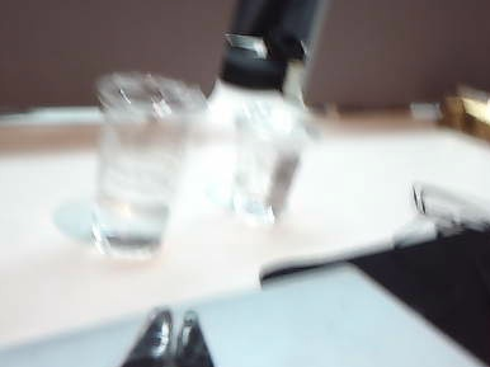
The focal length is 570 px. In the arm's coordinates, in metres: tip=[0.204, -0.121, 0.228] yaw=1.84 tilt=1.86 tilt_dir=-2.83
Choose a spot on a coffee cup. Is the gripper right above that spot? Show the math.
Coffee cup: pixel (140, 165)
Going straight down, the gripper lands: below the picture
Gap right in the picture ≈ -0.054 m
Gap up in the picture ≈ 0.379 m
Picture right, in the arm's axes = (cos(yaw), sin(yaw)) = (cos(1.84), sin(1.84)) = (-0.266, 0.964)
Picture up, in the arm's axes = (-sin(yaw), cos(yaw)) = (-0.964, -0.266)
Move = gap right × picture right + gap up × picture up = -0.054 × (-0.266, 0.964) + 0.379 × (-0.964, -0.266) = (-0.351, -0.153) m
New position = tip + move = (0.204, -0.121) + (-0.351, -0.153) = (-0.147, -0.274) m
Distance to move = √((-0.351)² + (-0.153)²) = 0.383 m
Lined up (within 0.02 m)? 0.383 ≥ 0.02, so no
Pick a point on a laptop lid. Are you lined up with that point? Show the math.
Laptop lid: pixel (324, 343)
Going straight down, the gripper lands: below the picture
Gap right in the picture ≈ 0.102 m
Gap up in the picture ≈ 0.278 m
Picture right, in the arm's axes = (cos(yaw), sin(yaw)) = (cos(1.84), sin(1.84)) = (-0.266, 0.964)
Picture up, in the arm's axes = (-sin(yaw), cos(yaw)) = (-0.964, -0.266)
Move = gap right × picture right + gap up × picture up = 0.102 × (-0.266, 0.964) + 0.278 × (-0.964, -0.266) = (-0.295, 0.024) m
New position = tip + move = (0.204, -0.121) + (-0.295, 0.024) = (-0.091, -0.097) m
Distance to move = √((-0.295)² + 0.024²) = 0.296 m
Lined up (within 0.02 m)? 0.296 ≥ 0.02, so no
